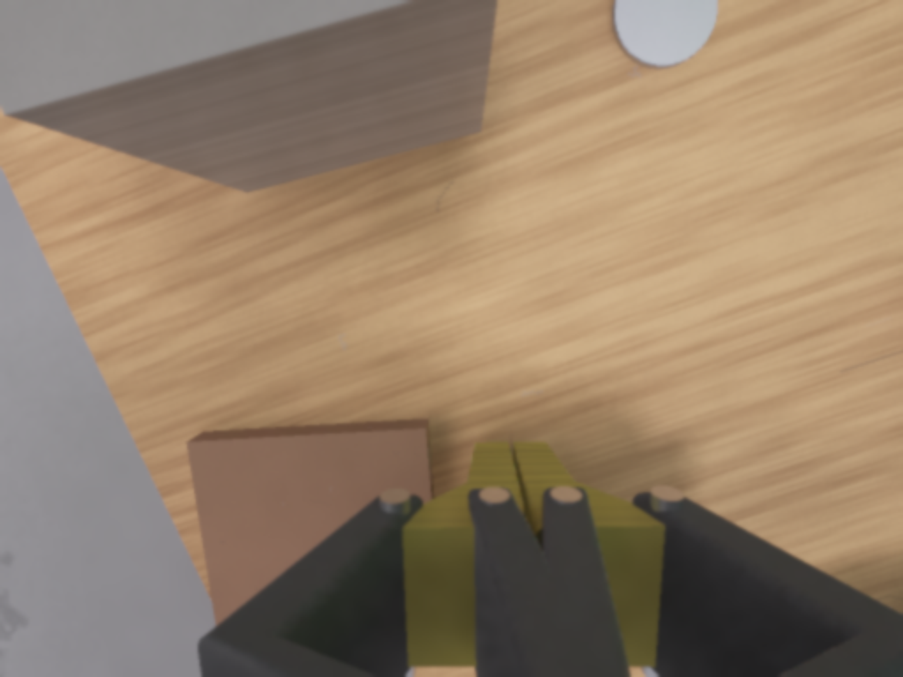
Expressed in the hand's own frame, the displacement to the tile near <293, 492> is 4 cm to the left, 0 cm up and 0 cm back.
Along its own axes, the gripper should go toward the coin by 3 cm to the right and 9 cm up.
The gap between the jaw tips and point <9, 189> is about 12 cm.
